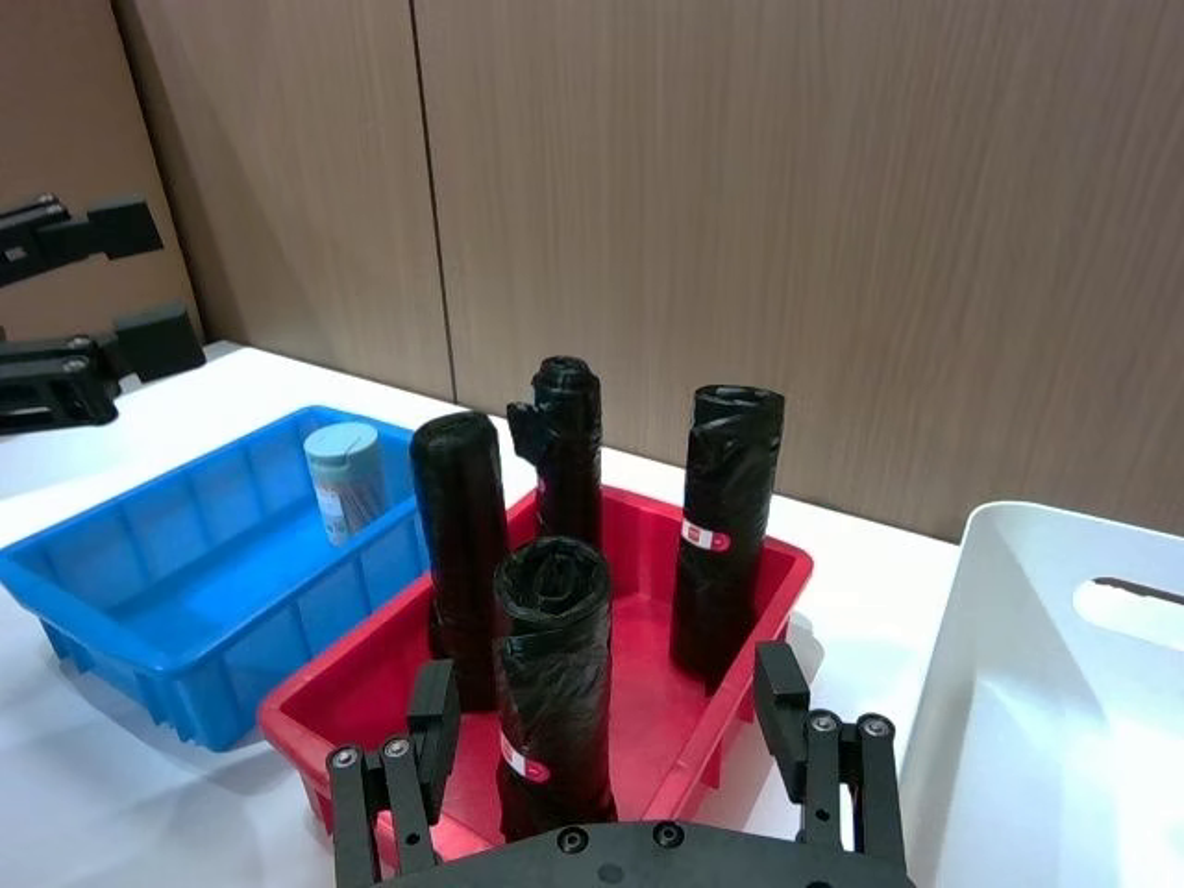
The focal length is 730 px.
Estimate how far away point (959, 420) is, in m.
0.492
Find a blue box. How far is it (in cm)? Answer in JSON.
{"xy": [204, 583], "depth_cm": 48.6}
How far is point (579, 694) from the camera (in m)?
0.240
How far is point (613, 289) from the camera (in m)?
0.590
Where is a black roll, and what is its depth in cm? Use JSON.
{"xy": [552, 655], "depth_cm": 22.7}
